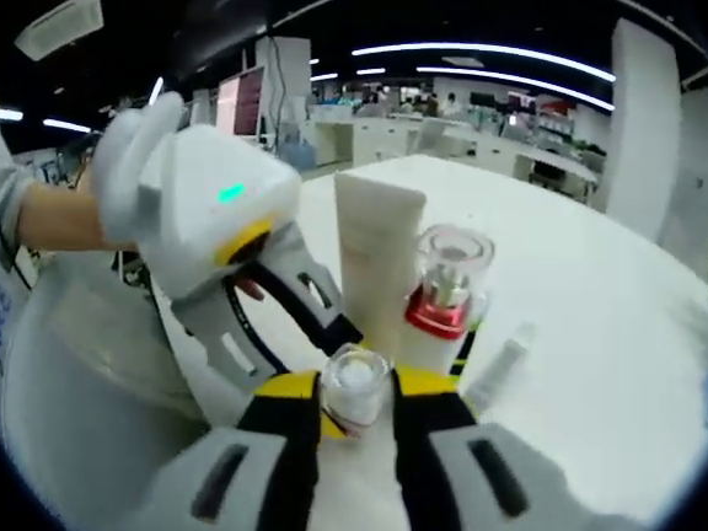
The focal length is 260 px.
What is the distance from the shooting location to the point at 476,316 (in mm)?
292

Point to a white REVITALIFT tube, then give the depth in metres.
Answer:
(380, 237), 0.142 metres

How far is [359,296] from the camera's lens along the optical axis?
0.172m

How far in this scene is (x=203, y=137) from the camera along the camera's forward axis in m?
0.073

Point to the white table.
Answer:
(583,280)

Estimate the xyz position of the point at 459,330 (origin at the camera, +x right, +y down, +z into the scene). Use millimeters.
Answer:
(57, 36, 130)

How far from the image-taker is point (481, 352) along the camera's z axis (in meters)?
0.249

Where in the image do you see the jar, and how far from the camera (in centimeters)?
(355, 385), 11.3 centimeters

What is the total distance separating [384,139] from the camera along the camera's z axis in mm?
2573

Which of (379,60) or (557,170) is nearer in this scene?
(557,170)

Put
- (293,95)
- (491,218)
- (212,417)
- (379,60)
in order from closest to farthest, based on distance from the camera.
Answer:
(212,417), (491,218), (293,95), (379,60)

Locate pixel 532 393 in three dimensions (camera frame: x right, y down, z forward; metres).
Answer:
(0.184, 0.136, 0.195)

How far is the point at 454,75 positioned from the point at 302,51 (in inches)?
117.95

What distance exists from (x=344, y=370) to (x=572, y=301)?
1.279 feet

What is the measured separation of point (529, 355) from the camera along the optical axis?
0.771 ft

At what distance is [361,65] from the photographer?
426.4cm

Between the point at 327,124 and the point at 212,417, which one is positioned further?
the point at 327,124

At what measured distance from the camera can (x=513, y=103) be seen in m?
3.328

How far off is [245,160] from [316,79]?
5891 millimetres

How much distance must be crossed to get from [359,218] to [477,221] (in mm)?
465
